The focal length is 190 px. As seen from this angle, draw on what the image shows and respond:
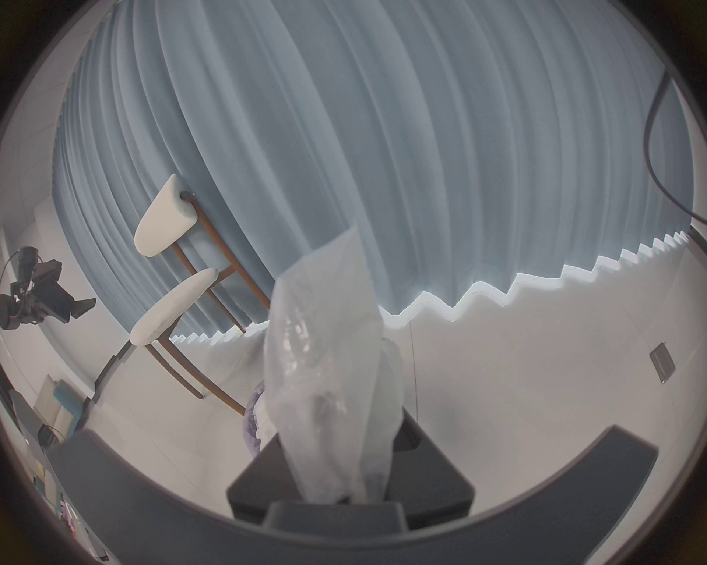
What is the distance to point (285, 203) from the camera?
0.464 m

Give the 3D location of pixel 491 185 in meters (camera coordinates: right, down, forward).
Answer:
(0.376, -0.263, 0.408)

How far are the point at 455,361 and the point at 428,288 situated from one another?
280 mm

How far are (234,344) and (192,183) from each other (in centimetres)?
82.0

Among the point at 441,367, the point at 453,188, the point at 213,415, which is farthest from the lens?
the point at 213,415

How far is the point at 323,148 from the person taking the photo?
15.92 inches

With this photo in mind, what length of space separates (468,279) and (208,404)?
118.1 centimetres

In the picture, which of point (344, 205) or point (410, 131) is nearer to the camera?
point (410, 131)

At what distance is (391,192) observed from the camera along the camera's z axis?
494mm

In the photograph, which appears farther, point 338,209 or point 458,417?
point 338,209

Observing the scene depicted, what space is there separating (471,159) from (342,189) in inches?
14.24

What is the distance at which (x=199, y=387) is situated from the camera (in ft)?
2.384

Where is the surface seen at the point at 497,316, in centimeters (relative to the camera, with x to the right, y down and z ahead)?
(47.6, 11.1, 52.5)

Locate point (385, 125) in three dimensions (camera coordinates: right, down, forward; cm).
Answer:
(8.3, -39.9, 39.7)

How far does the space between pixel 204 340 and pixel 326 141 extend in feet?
4.600

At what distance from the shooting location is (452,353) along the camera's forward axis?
0.502 metres

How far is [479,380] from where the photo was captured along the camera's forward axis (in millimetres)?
405

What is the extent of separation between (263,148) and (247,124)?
76 millimetres

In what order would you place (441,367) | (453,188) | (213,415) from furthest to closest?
(213,415) > (441,367) > (453,188)

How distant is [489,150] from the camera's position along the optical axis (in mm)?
353

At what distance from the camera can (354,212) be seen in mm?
472

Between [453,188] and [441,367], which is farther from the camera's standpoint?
[441,367]

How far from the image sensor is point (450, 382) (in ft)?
1.431
